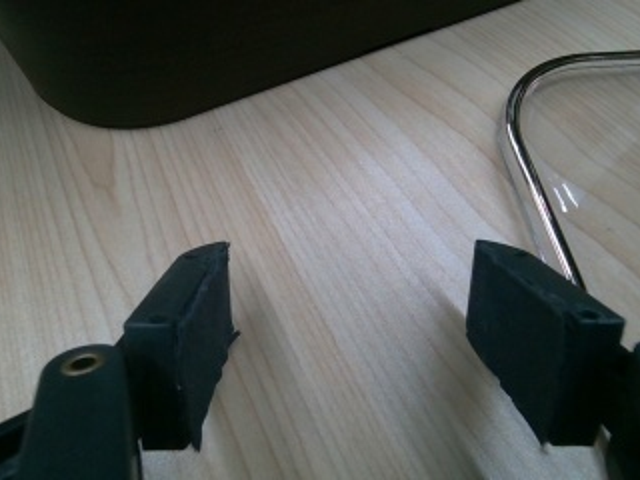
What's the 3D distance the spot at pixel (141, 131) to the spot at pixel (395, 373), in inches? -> My estimate is 4.3 in.
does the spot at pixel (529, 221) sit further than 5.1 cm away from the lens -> yes
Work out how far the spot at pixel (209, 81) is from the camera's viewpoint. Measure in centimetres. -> Roughly 13.5 cm from the viewpoint.
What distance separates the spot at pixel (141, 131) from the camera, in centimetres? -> 14.0 cm from the camera.
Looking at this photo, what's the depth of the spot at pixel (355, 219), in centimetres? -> About 12.3 cm from the camera.
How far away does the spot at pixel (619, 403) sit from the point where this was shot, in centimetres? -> 5.9 cm or so.
